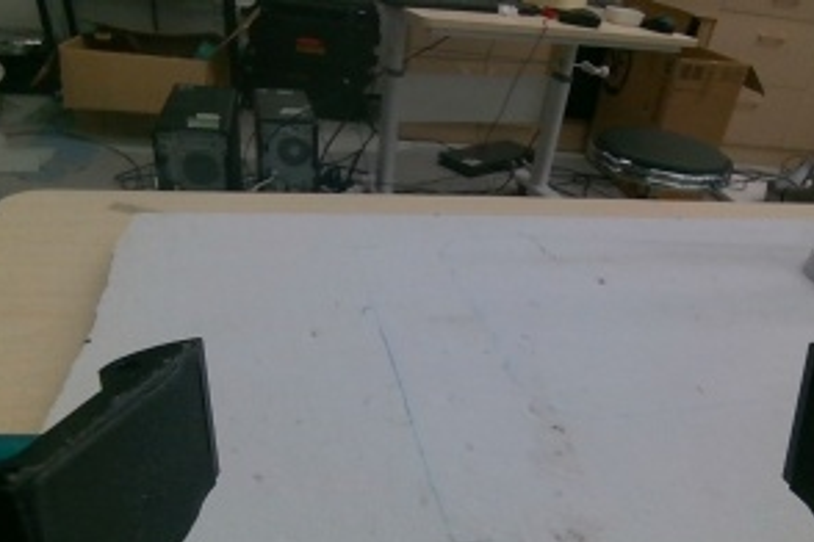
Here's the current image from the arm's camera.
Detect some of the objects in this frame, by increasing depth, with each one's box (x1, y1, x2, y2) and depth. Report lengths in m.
- round black stool: [587, 127, 734, 199]; 1.288 m
- black speaker: [152, 83, 244, 191]; 1.331 m
- black speaker: [255, 88, 318, 191]; 1.522 m
- cardboard box: [58, 36, 230, 116]; 2.065 m
- cardboard box: [593, 47, 764, 144]; 2.159 m

